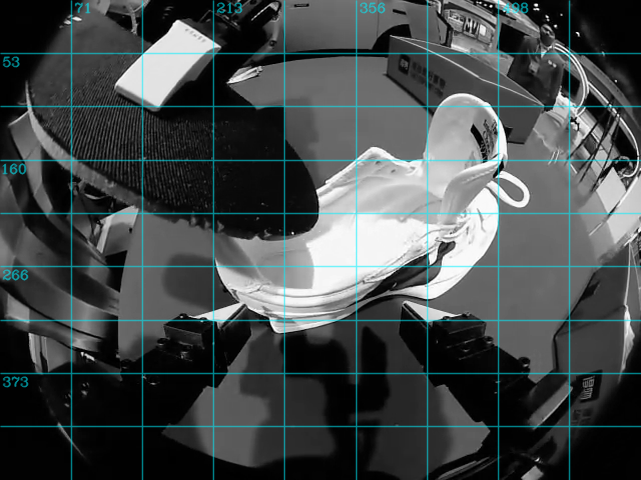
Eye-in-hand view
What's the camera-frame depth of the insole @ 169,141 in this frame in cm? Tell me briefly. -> I'd estimate 4.3 centimetres.
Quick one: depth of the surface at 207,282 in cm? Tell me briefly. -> Looks like 21.2 centimetres.
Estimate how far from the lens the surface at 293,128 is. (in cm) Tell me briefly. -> I'd estimate 34.8 centimetres.
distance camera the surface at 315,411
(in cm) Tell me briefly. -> Around 14.2 centimetres.
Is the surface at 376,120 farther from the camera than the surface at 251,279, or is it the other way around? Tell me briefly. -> It's the surface at 376,120.
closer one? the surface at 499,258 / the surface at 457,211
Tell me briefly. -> It's the surface at 457,211.
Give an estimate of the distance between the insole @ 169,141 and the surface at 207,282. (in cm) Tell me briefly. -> Looks like 20.8 centimetres.
